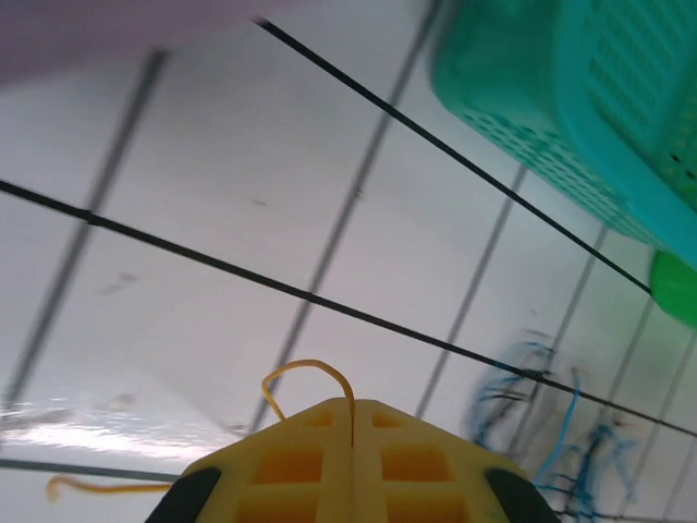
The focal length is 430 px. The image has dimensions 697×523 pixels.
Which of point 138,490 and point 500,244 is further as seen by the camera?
point 500,244

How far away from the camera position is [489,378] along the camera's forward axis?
0.284 meters

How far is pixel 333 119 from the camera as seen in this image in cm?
19.9

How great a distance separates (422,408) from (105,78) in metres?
0.230

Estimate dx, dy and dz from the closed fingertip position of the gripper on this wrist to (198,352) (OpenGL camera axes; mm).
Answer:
(-67, -5, -97)

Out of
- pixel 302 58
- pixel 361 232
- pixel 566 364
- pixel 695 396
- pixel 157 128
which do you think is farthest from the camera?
pixel 695 396

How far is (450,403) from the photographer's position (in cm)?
27.1

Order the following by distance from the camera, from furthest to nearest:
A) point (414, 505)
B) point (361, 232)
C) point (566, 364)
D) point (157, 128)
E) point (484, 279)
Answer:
point (566, 364), point (484, 279), point (361, 232), point (157, 128), point (414, 505)

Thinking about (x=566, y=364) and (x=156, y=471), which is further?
(x=566, y=364)

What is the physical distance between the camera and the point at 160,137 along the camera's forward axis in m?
0.168

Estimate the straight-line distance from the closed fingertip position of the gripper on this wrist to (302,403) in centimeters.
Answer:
13.5

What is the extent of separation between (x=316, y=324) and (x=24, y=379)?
0.121m

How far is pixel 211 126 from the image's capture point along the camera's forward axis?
17.5cm

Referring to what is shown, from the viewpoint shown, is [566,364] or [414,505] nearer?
[414,505]

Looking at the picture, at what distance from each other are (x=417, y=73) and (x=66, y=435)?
0.226 meters

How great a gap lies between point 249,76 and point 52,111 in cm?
7.3

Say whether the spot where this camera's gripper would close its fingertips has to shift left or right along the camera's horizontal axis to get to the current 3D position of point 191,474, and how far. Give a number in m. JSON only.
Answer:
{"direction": "left", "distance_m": 0.024}

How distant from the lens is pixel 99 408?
17.6cm

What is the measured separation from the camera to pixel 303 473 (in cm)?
7.3

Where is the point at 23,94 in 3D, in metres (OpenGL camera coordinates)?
(-0.110, 0.058, -0.145)

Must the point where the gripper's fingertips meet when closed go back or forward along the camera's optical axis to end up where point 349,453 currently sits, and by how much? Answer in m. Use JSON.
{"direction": "back", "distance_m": 0.025}

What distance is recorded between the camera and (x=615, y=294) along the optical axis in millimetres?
334

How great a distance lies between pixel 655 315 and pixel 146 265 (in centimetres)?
40.0

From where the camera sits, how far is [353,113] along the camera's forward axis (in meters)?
0.203

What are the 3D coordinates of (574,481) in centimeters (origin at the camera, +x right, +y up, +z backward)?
(19.3, -18.3, -36.0)

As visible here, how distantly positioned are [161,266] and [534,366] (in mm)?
255

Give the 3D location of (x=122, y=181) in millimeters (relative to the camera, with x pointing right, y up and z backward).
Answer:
(-86, 32, -164)
